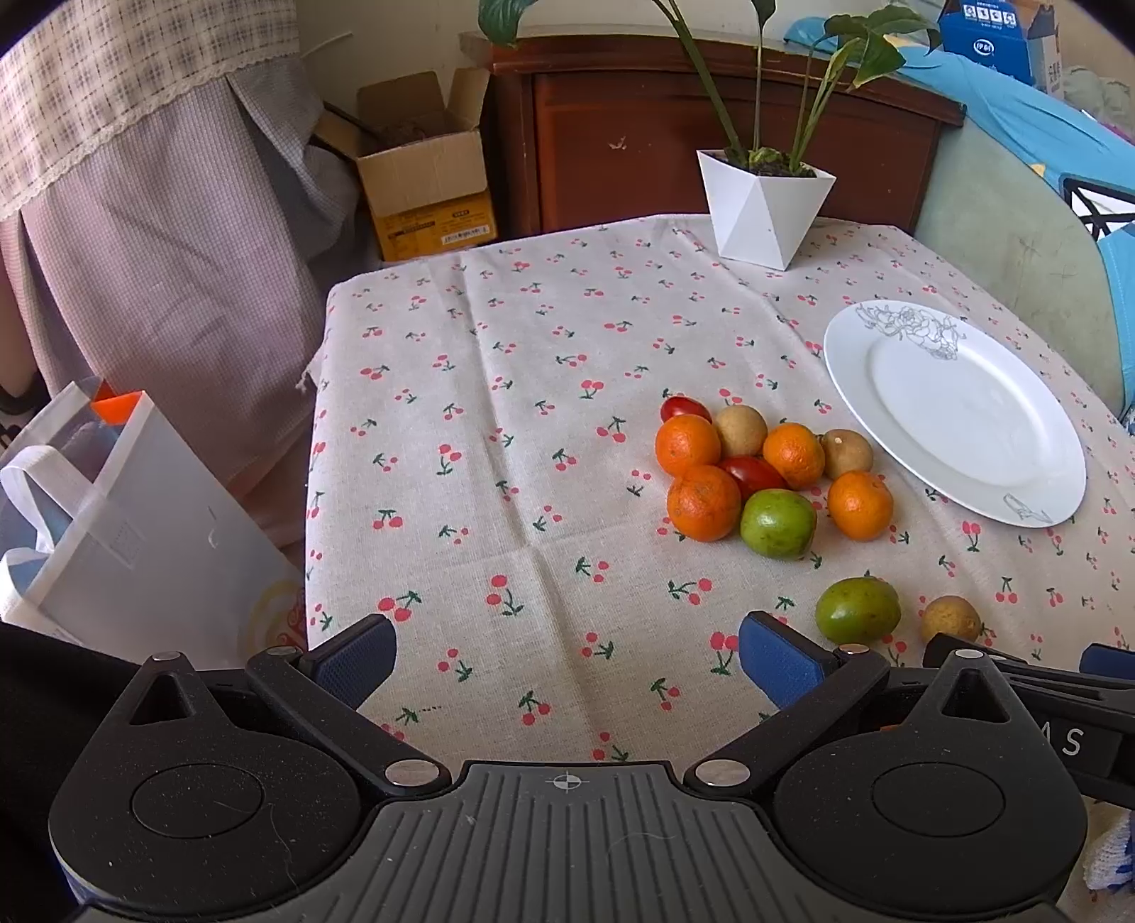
Can you estimate how wide the orange seen at [703, 501] actually is? Use a full sentence.
The width across the orange seen at [703, 501] works out to 3.1 centimeters.
Quick one: the white plate or the green fruit seen at [778, 520], which is farther out from the camera? Use a full sentence.
Checking the green fruit seen at [778, 520] against the white plate, the farther from the camera turns out to be the white plate.
Please tell me the depth of the cherry tomato seen at [754, 476] as seen from the camera. Use a full sentence.
The camera is separated from the cherry tomato seen at [754, 476] by 22.2 centimeters.
